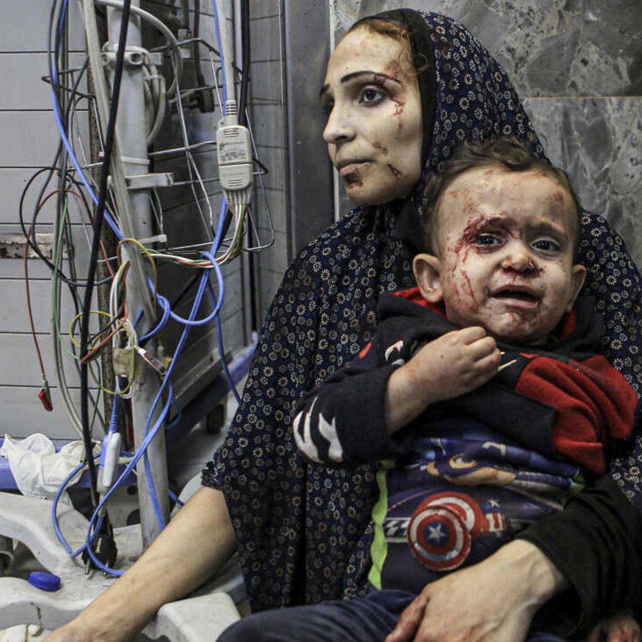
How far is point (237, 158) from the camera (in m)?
1.64
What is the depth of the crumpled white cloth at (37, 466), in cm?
211.7
